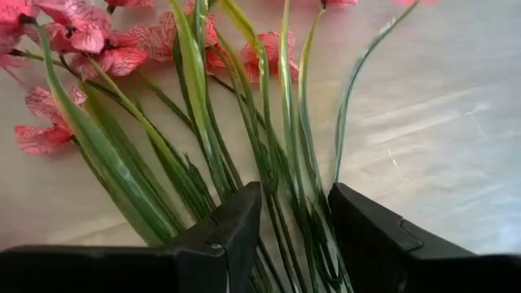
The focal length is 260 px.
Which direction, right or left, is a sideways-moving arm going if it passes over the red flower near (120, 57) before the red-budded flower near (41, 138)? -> Left
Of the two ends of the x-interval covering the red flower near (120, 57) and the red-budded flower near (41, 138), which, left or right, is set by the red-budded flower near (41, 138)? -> Left
